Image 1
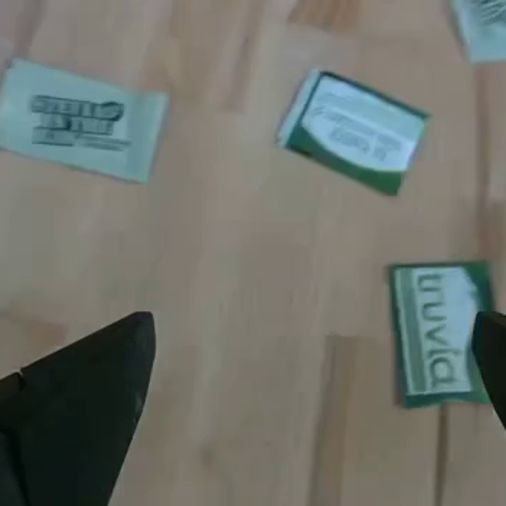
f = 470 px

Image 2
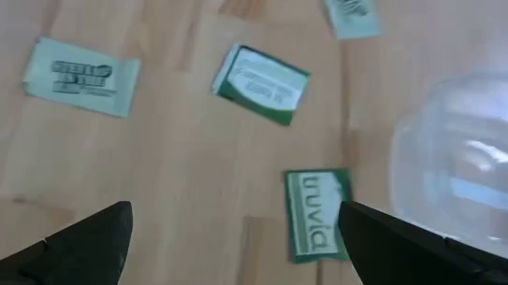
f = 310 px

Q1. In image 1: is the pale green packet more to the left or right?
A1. left

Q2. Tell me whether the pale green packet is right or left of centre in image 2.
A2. left

